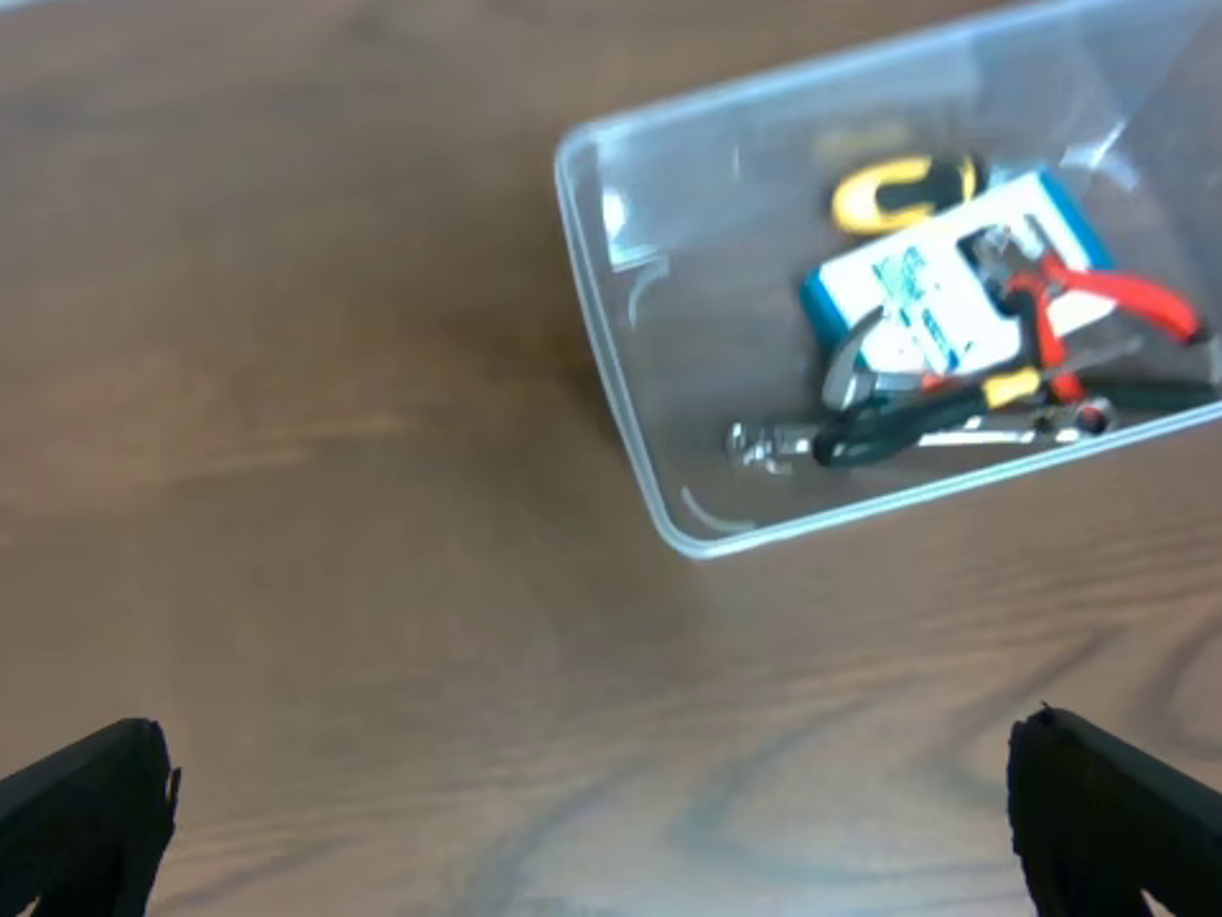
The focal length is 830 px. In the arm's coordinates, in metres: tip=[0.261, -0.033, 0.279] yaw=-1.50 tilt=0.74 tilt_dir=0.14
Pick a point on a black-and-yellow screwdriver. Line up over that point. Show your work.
Black-and-yellow screwdriver: at (869, 434)
Going straight down, the gripper lands at: (639, 715)
Error right in the image ≈ 0.105 m
Error up in the image ≈ 0.124 m
Image right, in the arm's axes = (cos(yaw), sin(yaw)) = (cos(-1.50), sin(-1.50)) = (0.071, -0.997)
Image up, in the arm's axes = (-sin(yaw), cos(yaw)) = (0.997, 0.071)
Move = error right * image right + error up * image up = 0.105 * (0.071, -0.997) + 0.124 * (0.997, 0.071) = (0.131, -0.096) m
New position = tip + move = (0.261, -0.033) + (0.131, -0.096) = (0.392, -0.129) m
Distance to move = sqrt(0.131^2 + (-0.096)^2) = 0.162 m
Lined up already (within 0.02 m)? 0.162 >= 0.02, so no
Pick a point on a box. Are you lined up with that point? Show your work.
Box: at (1197, 113)
Going straight down, the gripper lands at: (639, 715)
Error right in the image ≈ 0.263 m
Error up in the image ≈ 0.271 m
Image right, in the arm's axes = (cos(yaw), sin(yaw)) = (cos(-1.50), sin(-1.50)) = (0.071, -0.997)
Image up, in the arm's axes = (-sin(yaw), cos(yaw)) = (0.997, 0.071)
Move = error right * image right + error up * image up = 0.263 * (0.071, -0.997) + 0.271 * (0.997, 0.071) = (0.289, -0.243) m
New position = tip + move = (0.261, -0.033) + (0.289, -0.243) = (0.550, -0.276) m
Distance to move = sqrt(0.289^2 + (-0.243)^2) = 0.378 m
Lined up (within 0.02 m)? 0.378 >= 0.02, so no
